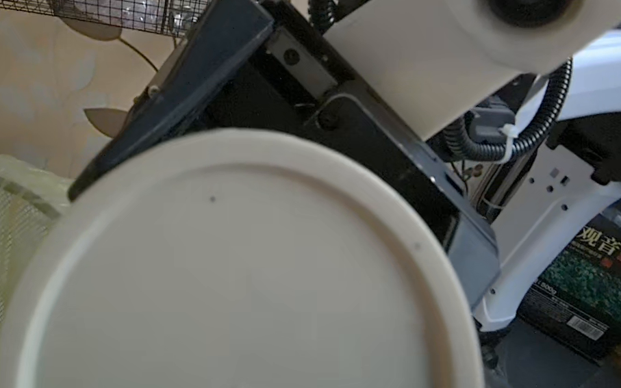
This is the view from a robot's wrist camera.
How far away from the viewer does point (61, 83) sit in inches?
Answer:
25.0
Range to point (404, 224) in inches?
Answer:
3.3
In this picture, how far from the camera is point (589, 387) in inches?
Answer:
30.3
